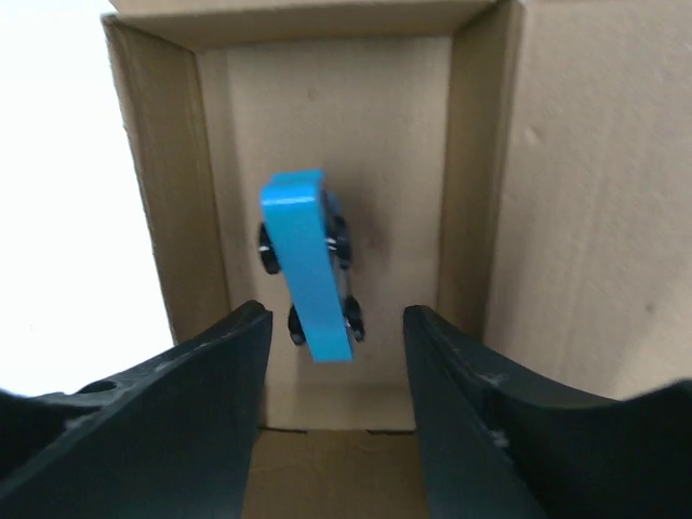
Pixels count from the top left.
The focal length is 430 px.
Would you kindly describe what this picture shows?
Two black gripper fingers reach over an open cardboard box that holds a blue toy with black wheels.
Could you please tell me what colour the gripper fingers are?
Black
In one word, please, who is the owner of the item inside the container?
Unknown
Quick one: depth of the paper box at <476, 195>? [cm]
Somewhere near 12.6 centimeters.
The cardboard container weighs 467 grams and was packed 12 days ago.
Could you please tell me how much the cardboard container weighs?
The cardboard container weighs 467 grams.
